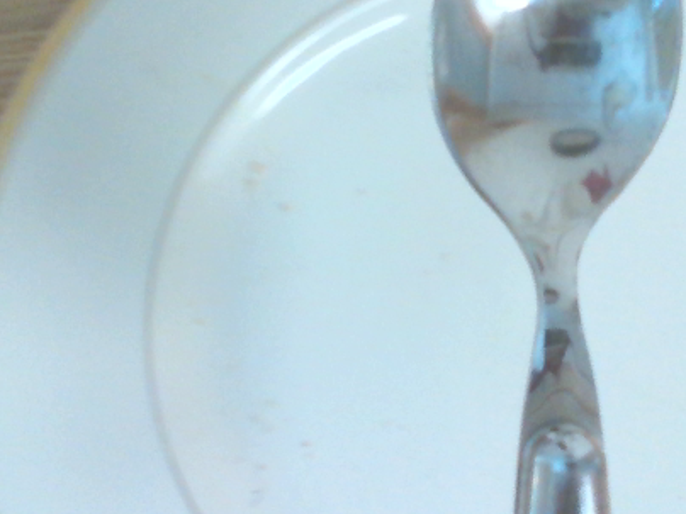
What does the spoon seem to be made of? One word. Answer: Metal
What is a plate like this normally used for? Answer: It is normally used for serving and eating food.
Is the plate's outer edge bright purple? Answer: No, the plate's outer edge is yellowish, not purple.
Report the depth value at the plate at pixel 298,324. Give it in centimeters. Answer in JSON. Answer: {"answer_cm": 25.4}
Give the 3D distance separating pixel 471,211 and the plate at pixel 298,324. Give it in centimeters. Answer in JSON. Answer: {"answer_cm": 5.1}
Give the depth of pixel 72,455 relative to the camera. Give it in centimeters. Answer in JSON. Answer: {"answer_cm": 24.0}
